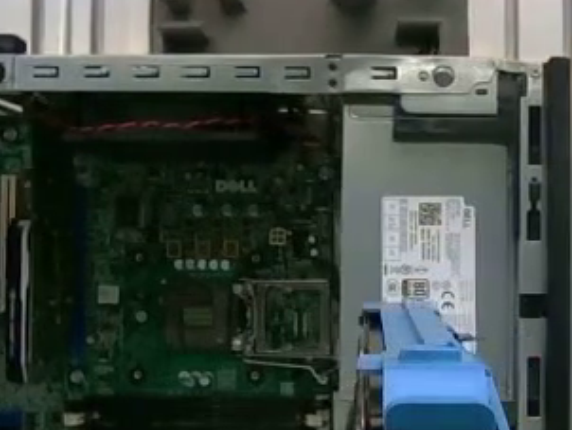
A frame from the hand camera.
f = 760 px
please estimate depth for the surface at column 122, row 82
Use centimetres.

Roughly 33.9 cm from the viewpoint.

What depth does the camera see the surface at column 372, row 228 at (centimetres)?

The surface at column 372, row 228 sits about 34.2 cm away.

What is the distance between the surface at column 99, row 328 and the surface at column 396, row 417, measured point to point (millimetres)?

It comes to 409 mm.

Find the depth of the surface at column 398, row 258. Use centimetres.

34.0 cm, roughly.

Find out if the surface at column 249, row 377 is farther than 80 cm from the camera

no

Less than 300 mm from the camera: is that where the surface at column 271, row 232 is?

no

